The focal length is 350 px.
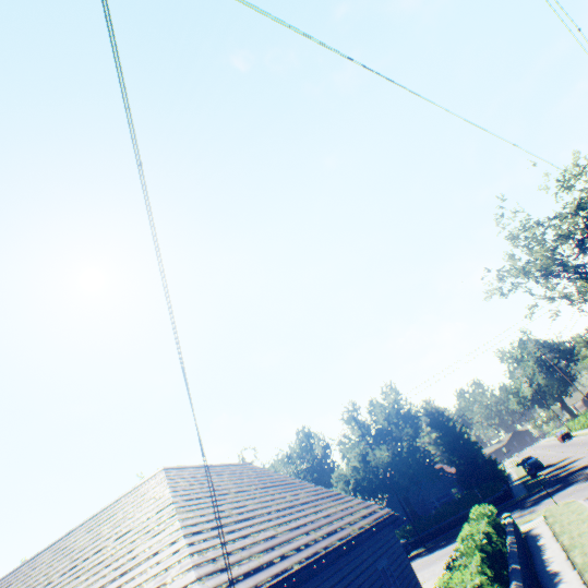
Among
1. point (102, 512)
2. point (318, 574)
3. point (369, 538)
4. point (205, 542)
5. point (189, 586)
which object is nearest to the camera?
point (189, 586)

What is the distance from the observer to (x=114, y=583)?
25.4ft

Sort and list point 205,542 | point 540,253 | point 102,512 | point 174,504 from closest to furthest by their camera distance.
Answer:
point 205,542, point 174,504, point 102,512, point 540,253

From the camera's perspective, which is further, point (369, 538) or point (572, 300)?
point (572, 300)

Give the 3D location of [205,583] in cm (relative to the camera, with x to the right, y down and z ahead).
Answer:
(-146, 471, 589)

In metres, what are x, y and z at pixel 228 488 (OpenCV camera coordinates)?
(-2.22, 6.48, 11.93)

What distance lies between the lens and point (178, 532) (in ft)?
25.4

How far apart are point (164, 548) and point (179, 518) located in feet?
2.57

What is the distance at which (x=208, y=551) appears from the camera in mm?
7035

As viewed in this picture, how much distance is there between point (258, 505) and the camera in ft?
35.1

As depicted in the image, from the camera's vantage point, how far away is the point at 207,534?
25.7 ft

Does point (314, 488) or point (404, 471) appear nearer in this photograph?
point (314, 488)

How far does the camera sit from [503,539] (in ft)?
51.1

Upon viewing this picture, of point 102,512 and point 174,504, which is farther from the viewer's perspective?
point 102,512

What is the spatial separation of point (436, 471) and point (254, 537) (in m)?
32.8

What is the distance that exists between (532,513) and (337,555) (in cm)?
2092

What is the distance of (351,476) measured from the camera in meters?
38.5

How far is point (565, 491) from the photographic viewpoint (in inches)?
928

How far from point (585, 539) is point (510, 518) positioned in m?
6.69

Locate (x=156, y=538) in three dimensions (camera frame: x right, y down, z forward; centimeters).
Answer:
(-319, 562, 821)

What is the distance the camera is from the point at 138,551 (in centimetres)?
827

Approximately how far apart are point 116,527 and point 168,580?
218 inches

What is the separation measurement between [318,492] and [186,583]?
9034mm
